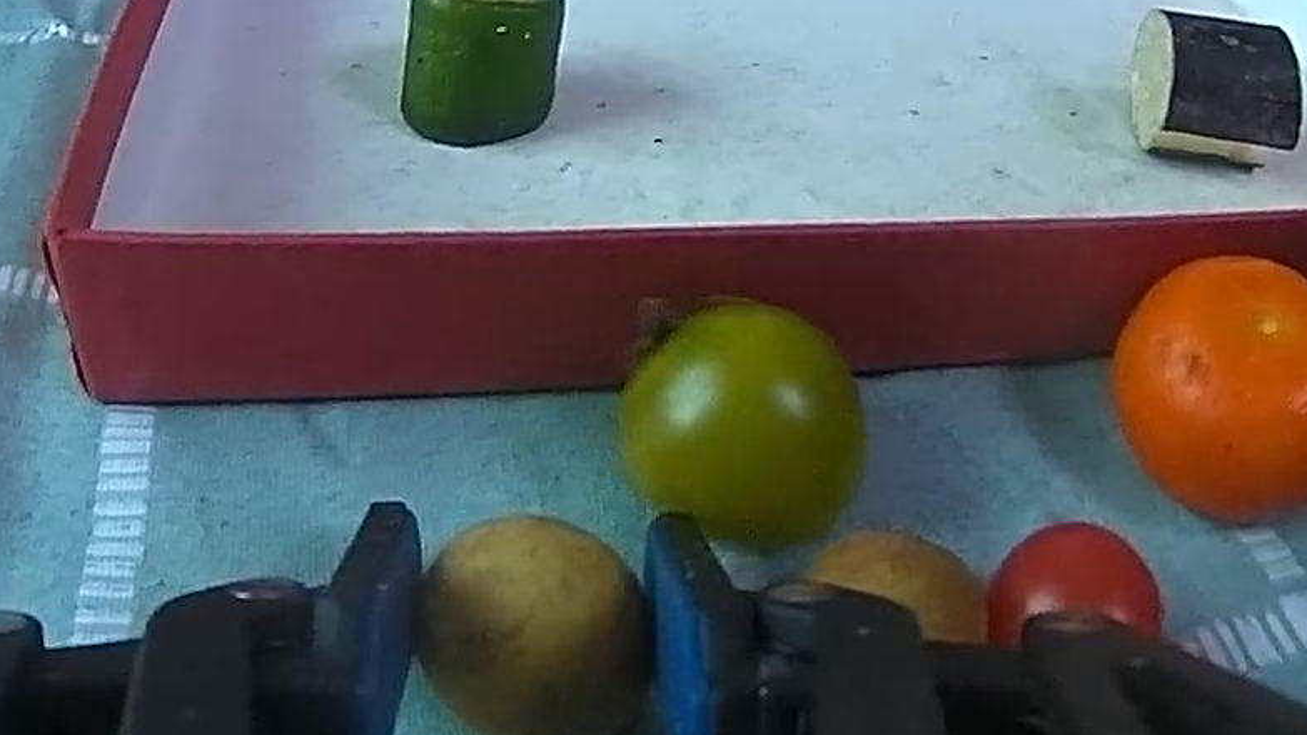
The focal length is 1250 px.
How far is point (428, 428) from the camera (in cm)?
19.2
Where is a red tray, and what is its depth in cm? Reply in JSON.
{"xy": [845, 64], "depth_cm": 29.2}
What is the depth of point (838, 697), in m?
0.08
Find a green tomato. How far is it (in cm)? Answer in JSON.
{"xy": [743, 433], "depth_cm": 15.8}
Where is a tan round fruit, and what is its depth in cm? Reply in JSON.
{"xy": [531, 628], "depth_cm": 12.9}
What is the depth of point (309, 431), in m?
0.19
